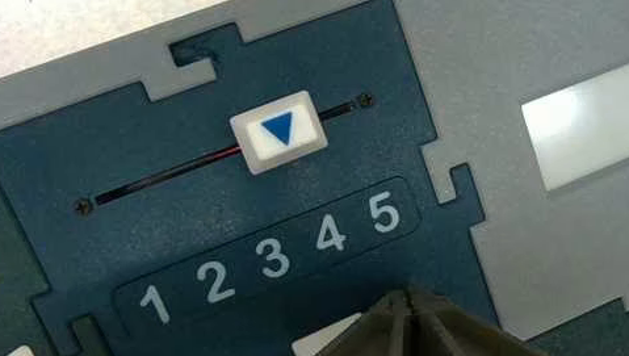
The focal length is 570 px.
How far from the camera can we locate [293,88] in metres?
0.139

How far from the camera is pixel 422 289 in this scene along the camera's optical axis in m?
0.134

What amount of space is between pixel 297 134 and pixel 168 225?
0.129 ft

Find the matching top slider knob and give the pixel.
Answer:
(276, 133)

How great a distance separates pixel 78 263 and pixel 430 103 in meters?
0.093

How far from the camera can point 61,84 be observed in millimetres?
134

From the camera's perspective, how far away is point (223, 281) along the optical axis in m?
0.140

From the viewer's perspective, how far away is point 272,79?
5.46 inches

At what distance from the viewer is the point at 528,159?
148 mm

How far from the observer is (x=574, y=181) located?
15.0cm

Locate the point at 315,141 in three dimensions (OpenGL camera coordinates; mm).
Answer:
(1, 8, -128)

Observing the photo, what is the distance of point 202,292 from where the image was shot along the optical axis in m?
0.140

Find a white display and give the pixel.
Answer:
[608,118]

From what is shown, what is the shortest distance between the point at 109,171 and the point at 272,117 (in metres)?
0.041

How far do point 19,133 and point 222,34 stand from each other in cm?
5.0

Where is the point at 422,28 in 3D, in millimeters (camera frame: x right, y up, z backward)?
(27, 37, -142)
